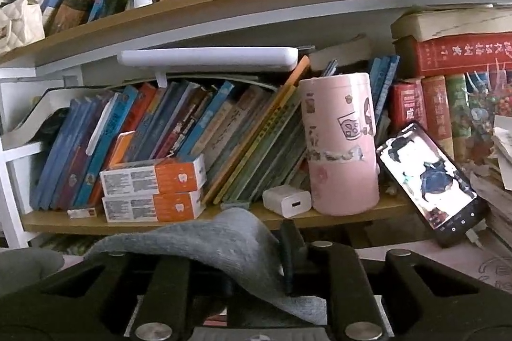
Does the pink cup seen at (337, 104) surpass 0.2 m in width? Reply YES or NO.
NO
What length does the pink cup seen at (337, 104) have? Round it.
approximately 0.16 m
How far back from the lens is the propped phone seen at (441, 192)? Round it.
approximately 0.38 m
